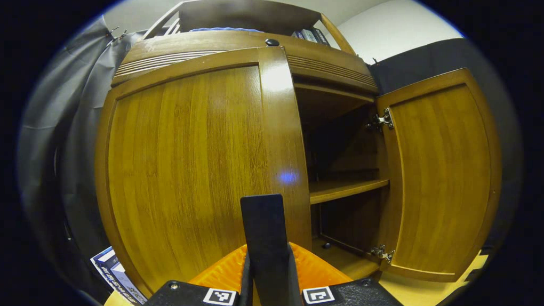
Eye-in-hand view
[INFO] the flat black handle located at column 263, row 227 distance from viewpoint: 10.3 centimeters
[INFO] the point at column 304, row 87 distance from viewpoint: 25.7 centimeters
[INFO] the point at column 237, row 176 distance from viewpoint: 14.8 centimeters
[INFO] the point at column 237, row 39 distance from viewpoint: 23.2 centimeters
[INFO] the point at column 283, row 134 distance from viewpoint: 15.2 centimeters
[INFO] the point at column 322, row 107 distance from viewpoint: 35.2 centimeters
